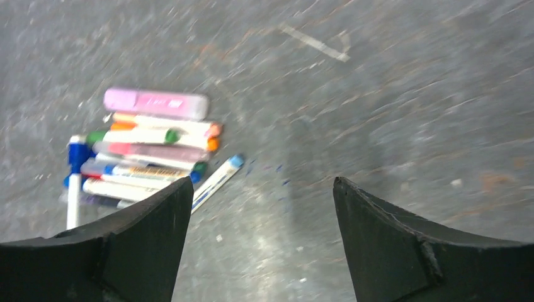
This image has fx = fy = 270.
<question>what is distance between the pink pen at (x=184, y=106) and the blue cap at (x=236, y=160)
Measure in mm.</question>
<answer>~70 millimetres</answer>
<question>how wide would u say the pink pen at (x=184, y=106) is
Measure in mm.</question>
<answer>I'd estimate 21 millimetres.</answer>
